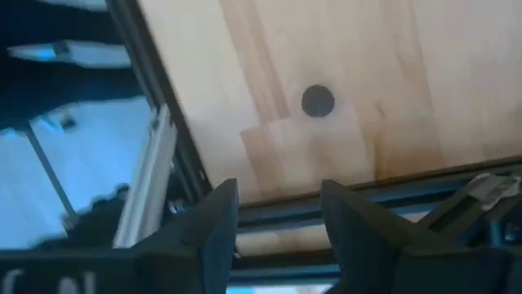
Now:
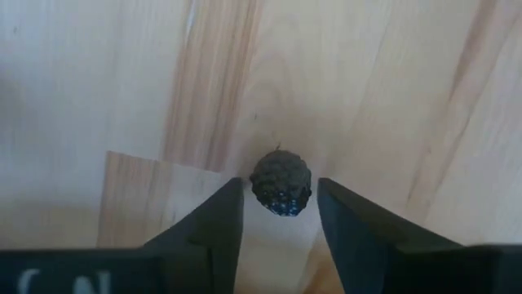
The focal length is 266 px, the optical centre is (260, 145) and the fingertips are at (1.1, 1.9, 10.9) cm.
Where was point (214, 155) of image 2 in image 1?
[281, 109]
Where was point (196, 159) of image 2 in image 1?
[275, 116]
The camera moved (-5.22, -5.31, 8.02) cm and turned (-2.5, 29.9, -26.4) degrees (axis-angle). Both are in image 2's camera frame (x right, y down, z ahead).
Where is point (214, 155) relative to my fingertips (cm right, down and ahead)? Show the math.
In image 1: (281, 109)
Lens distortion: small
Corrected for the turn = (281, 109) rotated by (2.5, -29.9, 26.4) degrees = (158, 74)
Parallax in y = 74 - 155 = -81 px
Pixels from centre = 74 - 145 = -71 px
Depth = (focal length * move down - pixels from centre * move ahead) / parallax = (266 * (-5.31) - (-71) * 8.02) / (-81) = (-1412.46 - (-569.42)) / (-81) = -843.04 / (-81) = 10.4 cm
Right of the camera = (x - centre x) * depth / focal length = (214 - 260) * 10.4 / 266 = -1.8 cm
Down from the camera = (y - centre y) * depth / focal length = (155 - 145) * 10.4 / 266 = 0.4 cm
From the fingertips = (right, down, depth) - fingertips = (-1.8, 0.4, 10.4) - (1.1, 1.9, 10.9) = (-2.9, -1.5, -0.5) cm
Is that point where the fingertips would close? maybe
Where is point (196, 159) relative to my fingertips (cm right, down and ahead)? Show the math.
In image 1: (275, 116)
Lens distortion: small
Corrected for the turn = (275, 116) rotated by (2.5, -29.9, 26.4) degrees = (148, 77)
Parallax in y = 77 - 159 = -82 px
Pixels from centre = 77 - 145 = -68 px
Depth = (focal length * move down - pixels from centre * move ahead) / parallax = (266 * (-5.31) - (-68) * 8.02) / (-82) = (-1412.46 - (-545.36)) / (-82) = -867.1 / (-82) = 10.6 cm
Right of the camera = (x - centre x) * depth / focal length = (196 - 260) * 10.6 / 266 = -2.6 cm
Down from the camera = (y - centre y) * depth / focal length = (159 - 145) * 10.6 / 266 = 0.6 cm
From the fingertips = (right, down, depth) - fingertips = (-2.6, 0.6, 10.6) - (1.1, 1.9, 10.9) = (-3.7, -1.3, -0.3) cm
Is that point where the fingertips would close? maybe
